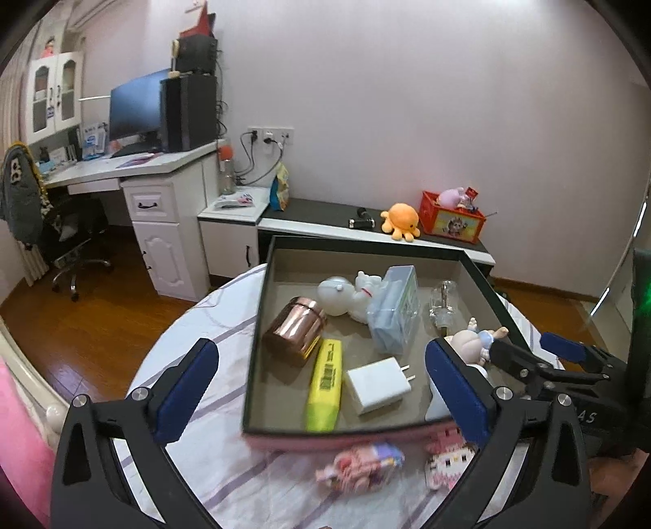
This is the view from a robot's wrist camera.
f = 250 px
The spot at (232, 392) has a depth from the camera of 8 inches.
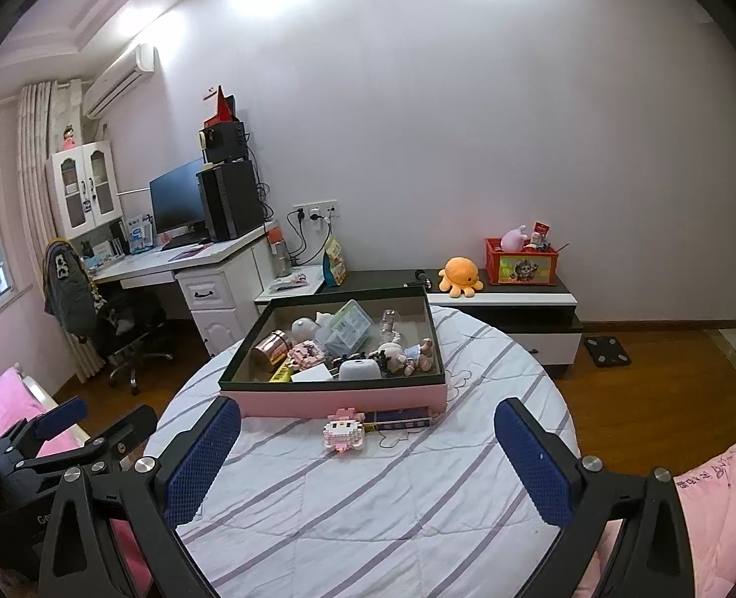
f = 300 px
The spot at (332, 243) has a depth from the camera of 58 inches.
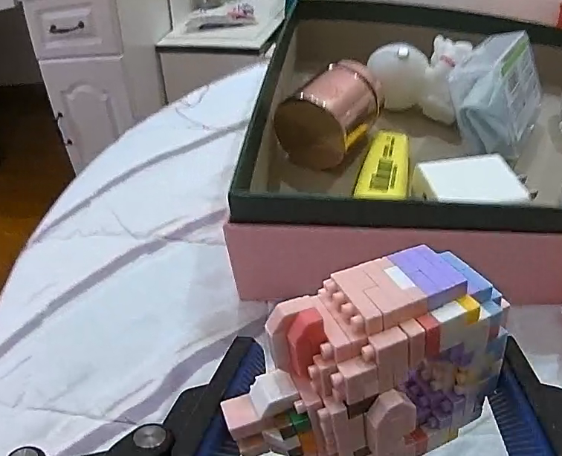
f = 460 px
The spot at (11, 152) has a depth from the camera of 62 inches.
